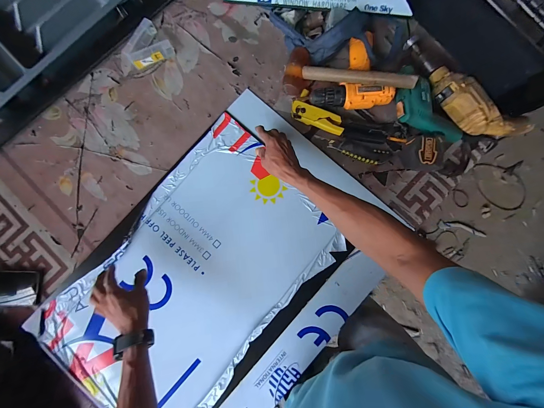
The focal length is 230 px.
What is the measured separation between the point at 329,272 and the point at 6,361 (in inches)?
28.78

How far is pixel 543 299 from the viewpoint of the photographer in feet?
3.93

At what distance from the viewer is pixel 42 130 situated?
586 mm

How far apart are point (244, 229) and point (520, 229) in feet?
5.12

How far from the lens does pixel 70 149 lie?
57.7 centimetres

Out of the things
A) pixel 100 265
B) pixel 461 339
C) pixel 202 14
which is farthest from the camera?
pixel 202 14

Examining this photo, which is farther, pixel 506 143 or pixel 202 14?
pixel 506 143

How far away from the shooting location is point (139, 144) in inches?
22.93

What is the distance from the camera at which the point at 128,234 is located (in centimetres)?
54.8

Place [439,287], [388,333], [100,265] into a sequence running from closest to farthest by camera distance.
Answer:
1. [439,287]
2. [388,333]
3. [100,265]

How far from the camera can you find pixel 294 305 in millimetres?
532

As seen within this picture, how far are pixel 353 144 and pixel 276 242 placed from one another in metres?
0.30

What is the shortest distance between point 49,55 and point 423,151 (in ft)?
2.93

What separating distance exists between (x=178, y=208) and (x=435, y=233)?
1315 mm

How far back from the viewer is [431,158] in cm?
50.9

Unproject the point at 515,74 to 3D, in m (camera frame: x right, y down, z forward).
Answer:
(0.513, -0.272, 0.494)

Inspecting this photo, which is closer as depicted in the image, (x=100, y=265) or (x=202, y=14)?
(x=100, y=265)

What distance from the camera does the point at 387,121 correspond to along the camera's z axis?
0.58m

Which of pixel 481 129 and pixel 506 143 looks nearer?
pixel 481 129

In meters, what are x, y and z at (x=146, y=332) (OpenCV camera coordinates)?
(-0.221, 0.227, 0.414)

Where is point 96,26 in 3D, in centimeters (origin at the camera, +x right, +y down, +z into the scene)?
(-43.0, -43.6, 57.4)

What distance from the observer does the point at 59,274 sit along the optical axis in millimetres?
559

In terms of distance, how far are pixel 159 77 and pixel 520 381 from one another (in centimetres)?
76.9
